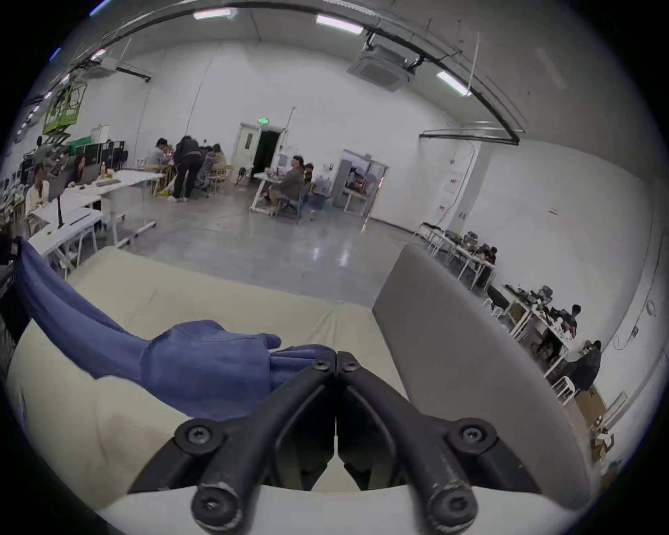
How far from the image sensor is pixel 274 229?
3.361 m

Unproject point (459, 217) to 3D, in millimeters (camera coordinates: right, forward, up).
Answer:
(4565, 6169, 1847)

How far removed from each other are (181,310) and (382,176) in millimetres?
7087

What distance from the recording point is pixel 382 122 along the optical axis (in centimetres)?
542.2

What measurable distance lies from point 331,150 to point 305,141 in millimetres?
893

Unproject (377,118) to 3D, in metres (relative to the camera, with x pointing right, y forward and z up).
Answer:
(1.459, 5.327, 5.022)

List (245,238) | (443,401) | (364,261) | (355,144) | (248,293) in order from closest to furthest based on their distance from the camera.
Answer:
(443,401) < (248,293) < (245,238) < (364,261) < (355,144)

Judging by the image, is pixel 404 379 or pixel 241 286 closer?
pixel 404 379

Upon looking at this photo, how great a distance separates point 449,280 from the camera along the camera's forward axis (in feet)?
2.295

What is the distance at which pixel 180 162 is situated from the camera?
9.125ft

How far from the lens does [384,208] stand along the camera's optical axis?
704.3cm

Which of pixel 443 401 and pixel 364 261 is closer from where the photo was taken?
pixel 443 401

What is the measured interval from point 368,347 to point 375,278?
6.881 ft

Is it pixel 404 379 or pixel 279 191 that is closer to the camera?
pixel 404 379

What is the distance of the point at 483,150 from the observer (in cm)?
497.7

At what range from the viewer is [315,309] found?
1.084 metres

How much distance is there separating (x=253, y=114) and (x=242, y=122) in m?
0.446

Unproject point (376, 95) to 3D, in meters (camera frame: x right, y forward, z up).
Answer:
(1.405, 4.880, 5.755)

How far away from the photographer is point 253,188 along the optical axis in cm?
570.1

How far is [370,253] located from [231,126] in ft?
19.224

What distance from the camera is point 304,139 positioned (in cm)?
540.1

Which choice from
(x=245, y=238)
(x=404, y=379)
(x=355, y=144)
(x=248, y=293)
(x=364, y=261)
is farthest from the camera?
(x=355, y=144)

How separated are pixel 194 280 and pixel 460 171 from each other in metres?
8.213
